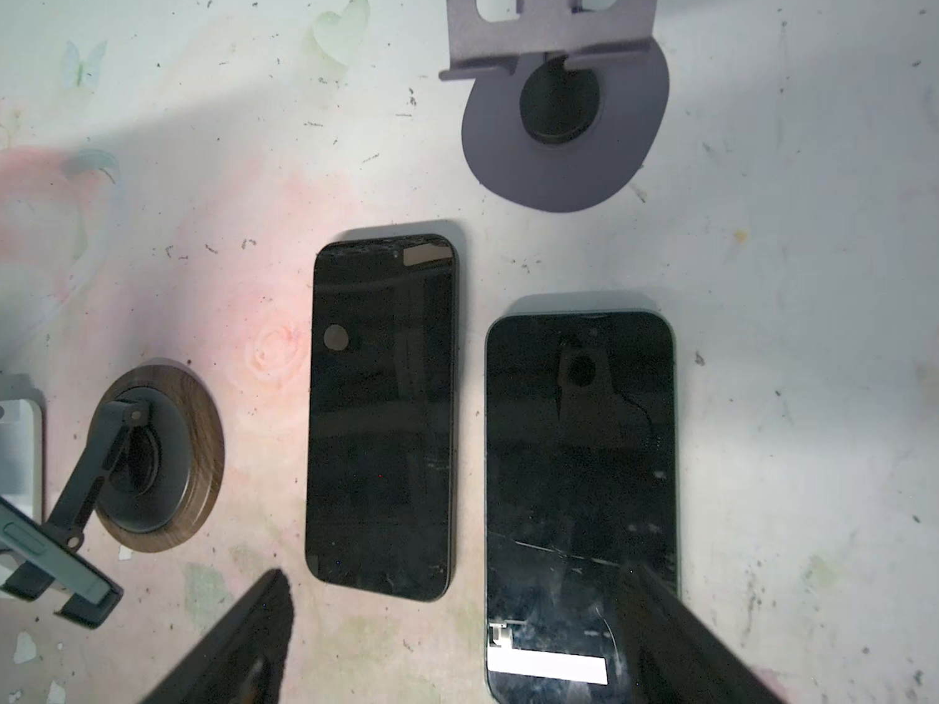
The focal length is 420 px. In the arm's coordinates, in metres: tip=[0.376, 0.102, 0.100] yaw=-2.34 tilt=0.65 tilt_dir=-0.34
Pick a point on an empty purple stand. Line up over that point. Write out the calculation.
Empty purple stand: at (563, 131)
Spot straight below the gripper: (505, 501)
Error right in the image ~ 0.026 m
Error up in the image ~ 0.145 m
Image right, in the arm's axes = (cos(yaw), sin(yaw)) = (cos(-2.34), sin(-2.34)) = (-0.696, -0.718)
Image up, in the arm's axes = (-sin(yaw), cos(yaw)) = (0.718, -0.696)
Move = error right * image right + error up * image up = 0.026 * (-0.696, -0.718) + 0.145 * (0.718, -0.696) = (0.086, -0.120) m
Goal = tip + move = (0.376, 0.102) + (0.086, -0.120) = (0.462, -0.018) m
Distance to move = sqrt(0.086**2 + (-0.120)**2) = 0.148 m
Already lined up (within 0.02 m)? 0.148 >= 0.02, so no
